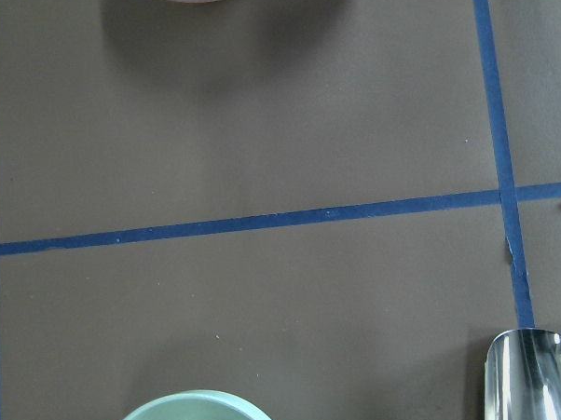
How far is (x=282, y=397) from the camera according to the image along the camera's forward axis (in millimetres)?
308

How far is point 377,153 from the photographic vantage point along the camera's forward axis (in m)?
0.309

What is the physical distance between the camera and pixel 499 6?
0.302 metres

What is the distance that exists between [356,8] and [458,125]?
11.5 cm

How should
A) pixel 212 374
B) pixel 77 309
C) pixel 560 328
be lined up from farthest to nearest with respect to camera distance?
pixel 77 309 → pixel 212 374 → pixel 560 328

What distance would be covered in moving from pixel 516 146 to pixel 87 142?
0.323 m

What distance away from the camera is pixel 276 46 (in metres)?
0.328

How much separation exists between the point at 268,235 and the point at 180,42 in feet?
0.554

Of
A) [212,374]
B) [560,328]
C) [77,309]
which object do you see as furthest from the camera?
[77,309]

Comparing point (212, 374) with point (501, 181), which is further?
point (212, 374)

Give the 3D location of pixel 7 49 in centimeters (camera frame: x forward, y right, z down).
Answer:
(37.0, -23.3, -13.7)

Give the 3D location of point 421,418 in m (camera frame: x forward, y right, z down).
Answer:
(0.290, 0.096, 0.141)

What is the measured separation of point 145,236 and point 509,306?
0.266 m

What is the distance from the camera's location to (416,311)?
29.7cm

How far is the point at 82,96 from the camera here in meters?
0.354

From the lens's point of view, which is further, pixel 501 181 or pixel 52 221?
pixel 52 221

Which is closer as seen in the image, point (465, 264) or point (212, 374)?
point (465, 264)

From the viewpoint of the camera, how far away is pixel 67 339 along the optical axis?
34.0cm

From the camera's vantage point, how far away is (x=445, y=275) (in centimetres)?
29.5

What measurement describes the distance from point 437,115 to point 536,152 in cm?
7.0

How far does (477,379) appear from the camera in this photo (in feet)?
0.938

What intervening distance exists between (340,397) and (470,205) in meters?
0.161

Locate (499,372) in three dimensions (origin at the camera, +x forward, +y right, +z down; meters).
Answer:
(0.272, 0.140, 0.104)
